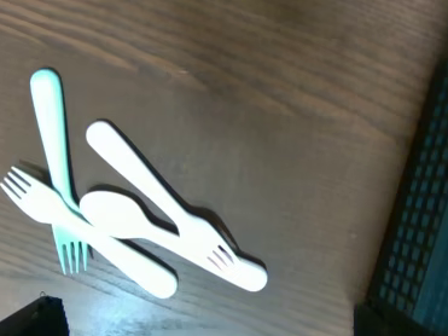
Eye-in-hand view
Question: With respect to the TCP, which is closer, the white spoon at (112, 213) or the teal fork at (46, 81)? Use a full sentence.
Answer: Checking the white spoon at (112, 213) against the teal fork at (46, 81), the one nearer my gripper is the white spoon.

Question: Estimate how far the white fork at (35, 197) sits to the left or right of the gripper tips. Give it in inches. Round it. Use a full sentence.
Answer: The TCP must translate sideways to align with the white fork at (35, 197), by 5 inches to the left.

Question: Along the line the hand is pointing, how far ahead of the fingertips does the white fork at (35, 197) lie in inches? Round it. Use a full sentence.
Answer: Only counting the approach direction, the white fork at (35, 197) is forward of the fingertip plane by 8 inches.

